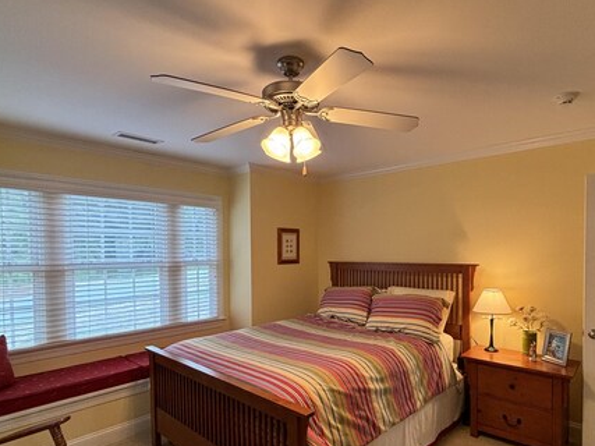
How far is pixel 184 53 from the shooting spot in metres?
1.90

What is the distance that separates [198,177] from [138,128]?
3.74ft

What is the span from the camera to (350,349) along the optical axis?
2.57m

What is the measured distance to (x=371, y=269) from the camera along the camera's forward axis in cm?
406

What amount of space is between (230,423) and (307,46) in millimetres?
2007

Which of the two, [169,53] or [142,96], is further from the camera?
[142,96]

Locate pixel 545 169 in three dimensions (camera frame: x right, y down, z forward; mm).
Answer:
(2038, -427, 2950)

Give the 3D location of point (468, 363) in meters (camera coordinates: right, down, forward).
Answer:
(1.38, 1.13, 2.78)

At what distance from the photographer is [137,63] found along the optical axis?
2020 millimetres

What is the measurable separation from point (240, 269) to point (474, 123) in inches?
108

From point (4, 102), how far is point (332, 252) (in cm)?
321

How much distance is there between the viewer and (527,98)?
2245 mm

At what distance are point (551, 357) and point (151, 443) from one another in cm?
314

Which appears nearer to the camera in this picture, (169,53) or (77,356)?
(169,53)

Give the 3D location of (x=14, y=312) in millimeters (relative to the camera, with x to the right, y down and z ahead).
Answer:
(-2165, 717, 3008)

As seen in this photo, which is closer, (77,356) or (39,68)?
(39,68)

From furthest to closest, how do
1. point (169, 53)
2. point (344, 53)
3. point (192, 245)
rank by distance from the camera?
1. point (192, 245)
2. point (169, 53)
3. point (344, 53)

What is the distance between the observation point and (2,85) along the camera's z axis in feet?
7.74

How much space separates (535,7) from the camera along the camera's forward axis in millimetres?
1450

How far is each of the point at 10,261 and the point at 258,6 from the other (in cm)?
277

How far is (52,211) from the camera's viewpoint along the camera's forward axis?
327cm

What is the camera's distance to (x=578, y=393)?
2.62 metres

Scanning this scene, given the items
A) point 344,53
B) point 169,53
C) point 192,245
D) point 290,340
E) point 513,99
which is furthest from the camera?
point 192,245
